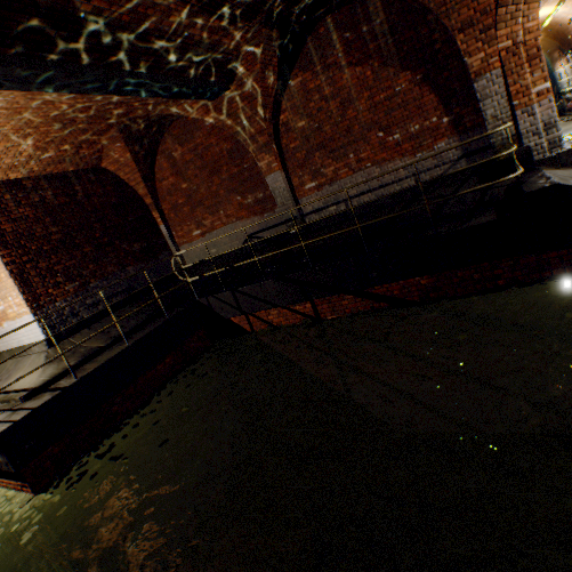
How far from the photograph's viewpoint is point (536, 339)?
21.5 ft

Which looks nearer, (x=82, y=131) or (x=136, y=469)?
(x=136, y=469)

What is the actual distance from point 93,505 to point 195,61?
8.29m

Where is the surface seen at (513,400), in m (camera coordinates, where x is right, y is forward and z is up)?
(4.25, 7.13, -2.13)

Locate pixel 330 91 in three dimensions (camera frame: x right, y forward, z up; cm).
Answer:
(102, 839, 451)

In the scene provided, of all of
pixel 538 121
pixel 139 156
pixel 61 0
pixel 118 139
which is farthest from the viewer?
pixel 139 156

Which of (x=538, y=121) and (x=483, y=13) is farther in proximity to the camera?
(x=538, y=121)

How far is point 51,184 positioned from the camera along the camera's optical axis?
30.2 ft

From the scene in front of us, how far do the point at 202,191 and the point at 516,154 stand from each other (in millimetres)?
7938

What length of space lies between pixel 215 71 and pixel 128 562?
9689mm

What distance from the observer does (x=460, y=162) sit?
790 cm

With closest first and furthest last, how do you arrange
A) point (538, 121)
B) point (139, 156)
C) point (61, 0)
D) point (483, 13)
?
point (61, 0) < point (483, 13) < point (538, 121) < point (139, 156)

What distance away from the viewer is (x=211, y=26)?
19.7 feet

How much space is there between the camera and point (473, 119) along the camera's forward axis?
24.6ft

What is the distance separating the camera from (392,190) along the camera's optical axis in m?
8.68

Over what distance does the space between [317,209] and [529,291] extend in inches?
201

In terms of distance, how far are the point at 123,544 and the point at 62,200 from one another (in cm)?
803

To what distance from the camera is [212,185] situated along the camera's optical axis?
1071 cm

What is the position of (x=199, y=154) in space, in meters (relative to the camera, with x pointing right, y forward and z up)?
(-2.56, 10.49, 3.86)

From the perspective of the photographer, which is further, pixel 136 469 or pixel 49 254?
pixel 49 254

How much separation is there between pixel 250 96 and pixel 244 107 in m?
0.34

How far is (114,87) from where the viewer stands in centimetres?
577

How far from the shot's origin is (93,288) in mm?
9583
